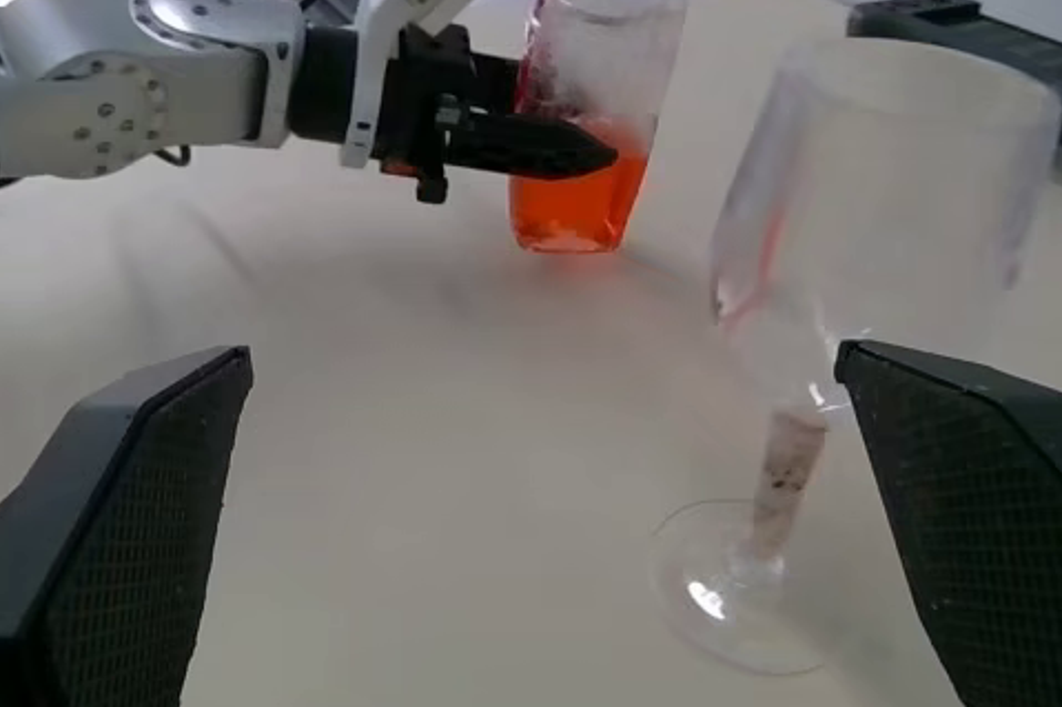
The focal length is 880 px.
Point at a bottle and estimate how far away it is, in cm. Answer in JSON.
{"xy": [610, 7], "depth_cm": 35.3}
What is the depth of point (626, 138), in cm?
39.2
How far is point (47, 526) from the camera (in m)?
0.063
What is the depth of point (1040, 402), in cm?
7.5
